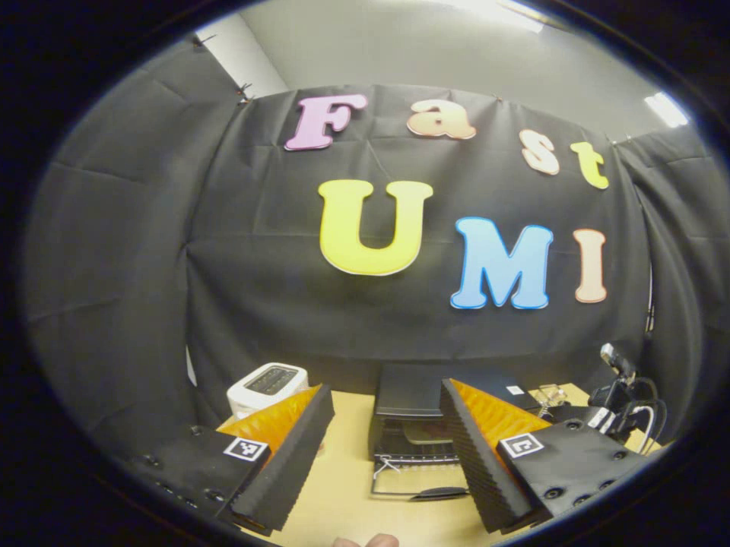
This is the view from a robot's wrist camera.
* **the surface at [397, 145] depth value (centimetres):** 71.8
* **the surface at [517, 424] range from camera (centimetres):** 7.2
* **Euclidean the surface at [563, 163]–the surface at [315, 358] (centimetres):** 123.8
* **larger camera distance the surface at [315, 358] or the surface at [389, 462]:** surface at [315, 358]
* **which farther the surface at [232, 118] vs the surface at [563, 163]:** surface at [232, 118]
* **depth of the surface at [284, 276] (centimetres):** 73.0
